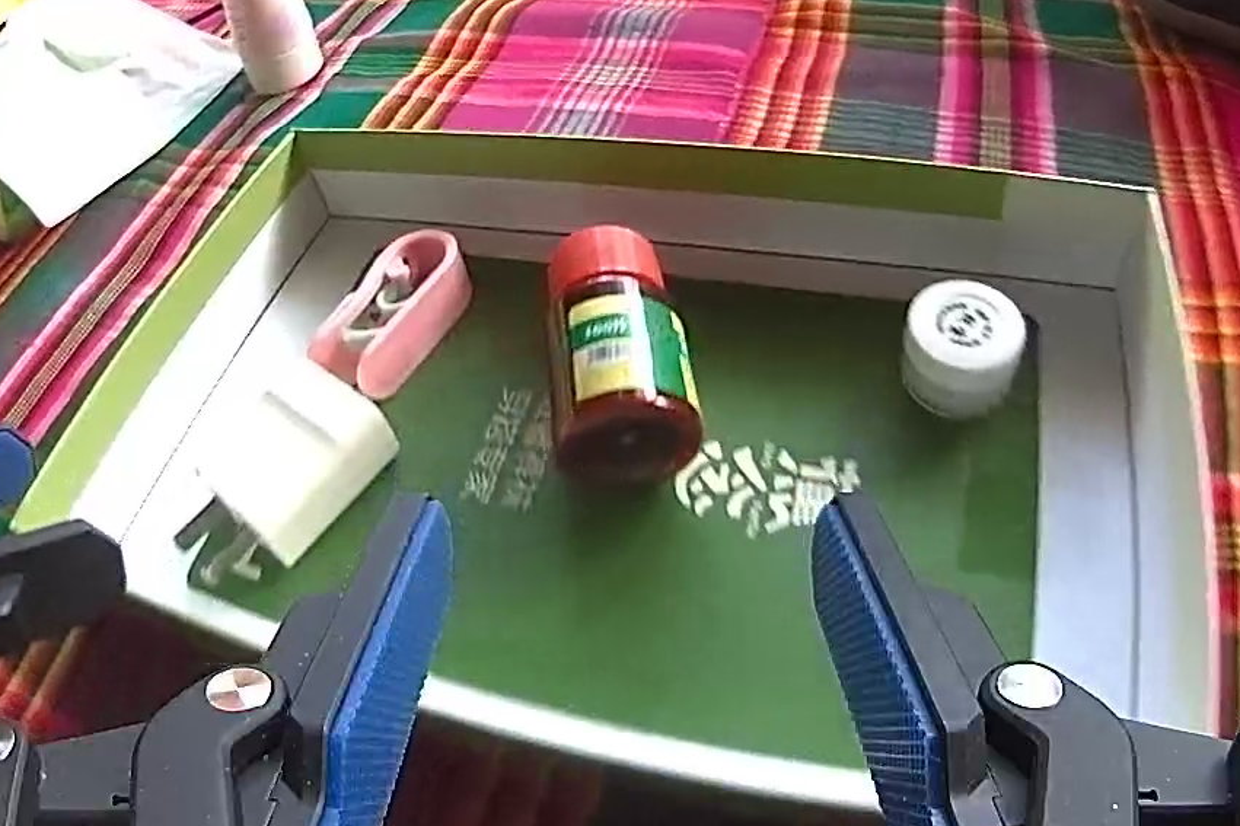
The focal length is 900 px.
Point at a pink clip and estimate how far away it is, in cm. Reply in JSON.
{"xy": [394, 309], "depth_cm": 22.5}
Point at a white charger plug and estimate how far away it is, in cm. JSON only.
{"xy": [297, 455], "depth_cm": 18.7}
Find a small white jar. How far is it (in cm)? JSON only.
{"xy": [962, 348], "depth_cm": 18.4}
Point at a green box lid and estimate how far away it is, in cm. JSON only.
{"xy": [717, 163], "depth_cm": 22.2}
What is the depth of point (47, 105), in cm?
30.9
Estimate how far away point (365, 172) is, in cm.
25.9
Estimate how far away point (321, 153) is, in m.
0.26
